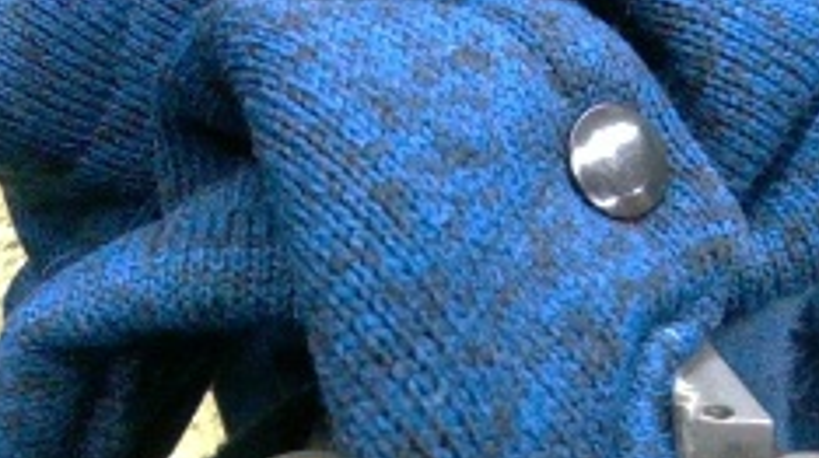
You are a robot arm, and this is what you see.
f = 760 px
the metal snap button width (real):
0.5 inches
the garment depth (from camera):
2.7 inches
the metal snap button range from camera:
3.1 inches
